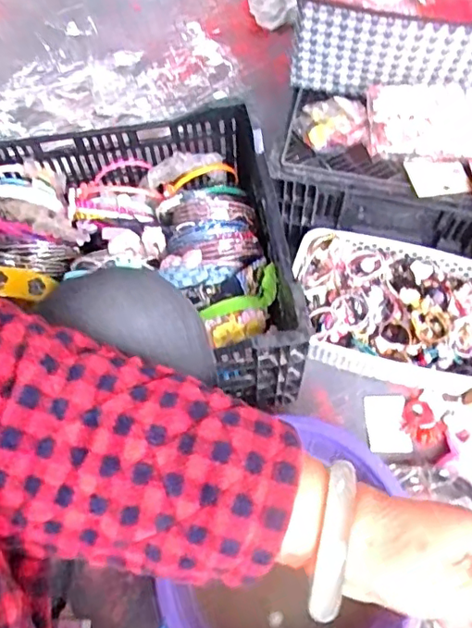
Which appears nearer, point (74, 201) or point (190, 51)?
point (74, 201)

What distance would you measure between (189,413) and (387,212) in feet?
2.05

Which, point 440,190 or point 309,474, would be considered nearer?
point 309,474

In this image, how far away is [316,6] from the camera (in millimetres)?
697

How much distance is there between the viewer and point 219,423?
0.985ft

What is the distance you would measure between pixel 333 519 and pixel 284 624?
1.522ft

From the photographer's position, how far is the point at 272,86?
3.818 ft

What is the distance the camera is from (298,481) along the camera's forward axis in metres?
0.29

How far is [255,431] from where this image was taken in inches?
11.83

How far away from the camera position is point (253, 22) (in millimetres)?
1256

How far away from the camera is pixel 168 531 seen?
0.29 metres

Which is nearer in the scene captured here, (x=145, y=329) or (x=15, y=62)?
(x=145, y=329)

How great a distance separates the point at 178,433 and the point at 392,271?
598 mm

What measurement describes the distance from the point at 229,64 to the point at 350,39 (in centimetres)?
34.3

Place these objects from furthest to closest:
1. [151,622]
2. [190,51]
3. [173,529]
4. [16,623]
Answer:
1. [190,51]
2. [151,622]
3. [173,529]
4. [16,623]

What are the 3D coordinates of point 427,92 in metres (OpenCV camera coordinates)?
(0.277, -0.321, 0.769)

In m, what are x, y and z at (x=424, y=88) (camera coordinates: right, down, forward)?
(0.274, -0.329, 0.773)

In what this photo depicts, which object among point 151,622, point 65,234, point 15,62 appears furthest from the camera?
point 15,62

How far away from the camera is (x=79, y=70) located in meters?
1.10

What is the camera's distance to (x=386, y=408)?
0.82 metres

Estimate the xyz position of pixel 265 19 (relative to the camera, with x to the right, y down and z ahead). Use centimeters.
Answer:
(7.0, -70.8, 125.6)

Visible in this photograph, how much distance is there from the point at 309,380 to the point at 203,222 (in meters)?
0.28

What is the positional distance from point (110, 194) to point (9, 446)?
2.026ft
